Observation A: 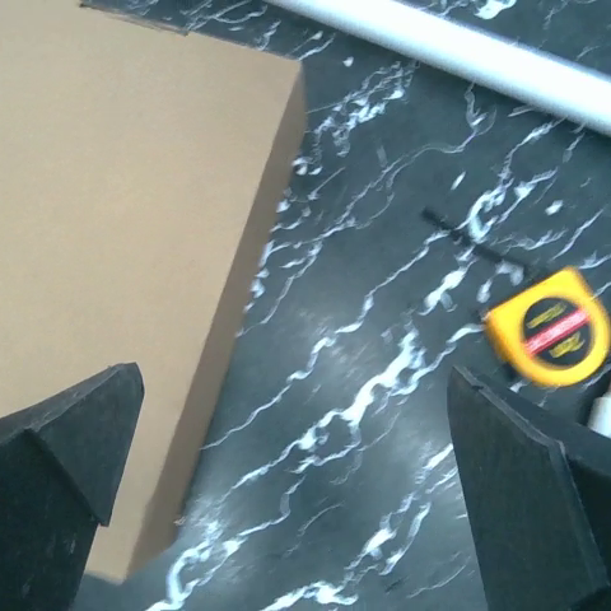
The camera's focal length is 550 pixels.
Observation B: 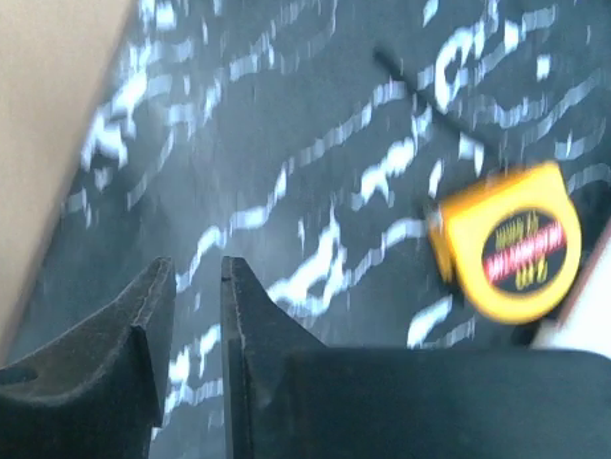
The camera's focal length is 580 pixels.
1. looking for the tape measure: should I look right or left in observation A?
Right.
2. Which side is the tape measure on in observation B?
Right.
